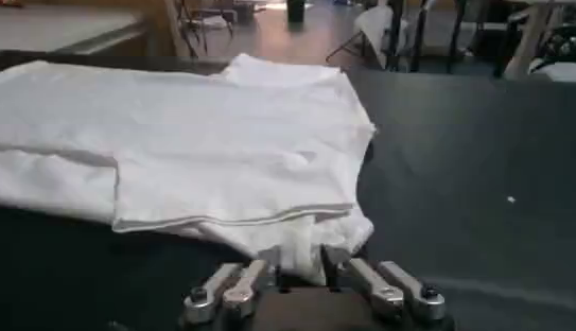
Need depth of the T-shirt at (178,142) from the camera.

Approximately 0.368 metres.

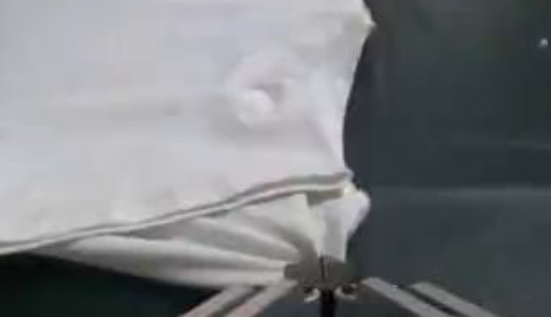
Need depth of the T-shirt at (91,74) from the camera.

Approximately 0.365 metres.

